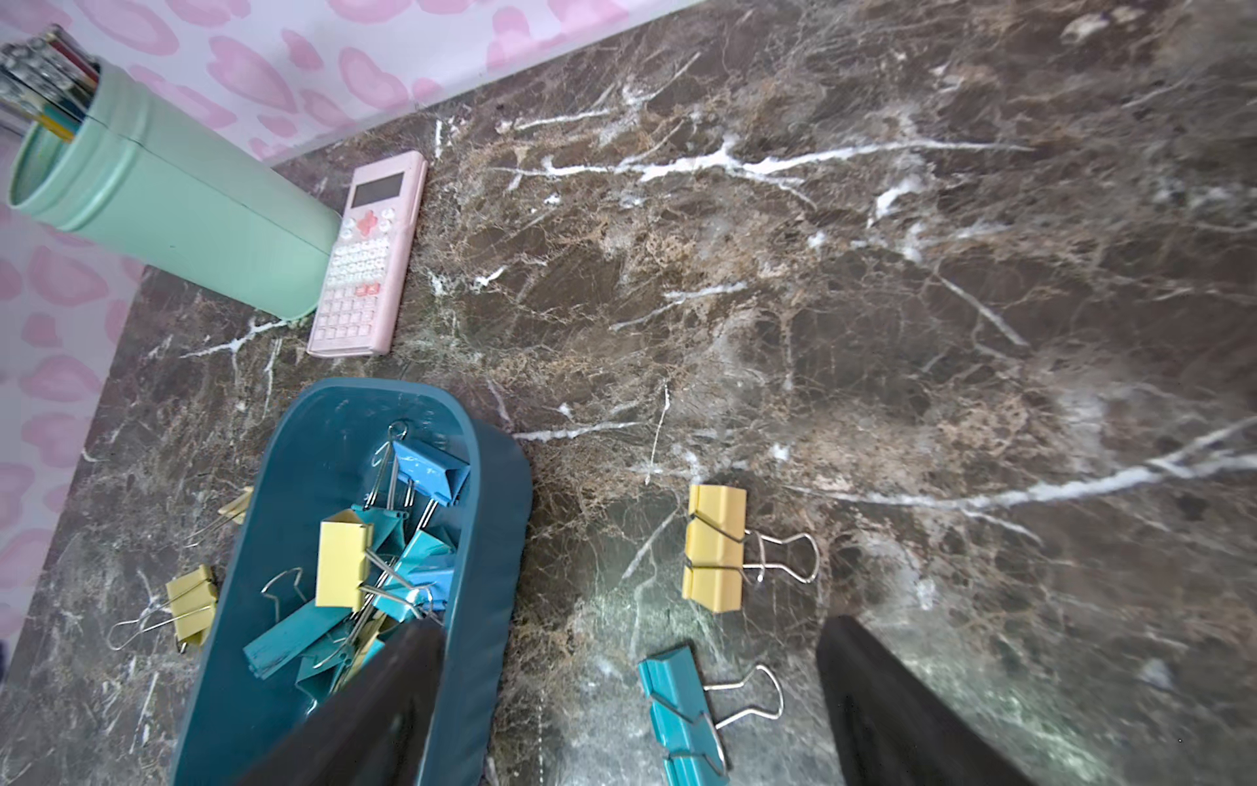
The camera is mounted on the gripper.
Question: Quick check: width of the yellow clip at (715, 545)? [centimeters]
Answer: 2.7 centimeters.

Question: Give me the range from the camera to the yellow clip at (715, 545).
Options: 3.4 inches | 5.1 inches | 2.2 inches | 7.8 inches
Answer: 7.8 inches

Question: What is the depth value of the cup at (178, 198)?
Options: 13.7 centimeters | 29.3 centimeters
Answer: 29.3 centimeters

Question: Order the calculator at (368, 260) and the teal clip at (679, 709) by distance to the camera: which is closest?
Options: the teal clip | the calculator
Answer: the teal clip

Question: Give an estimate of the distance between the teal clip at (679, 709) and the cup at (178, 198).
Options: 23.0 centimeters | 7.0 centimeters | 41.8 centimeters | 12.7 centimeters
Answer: 41.8 centimeters

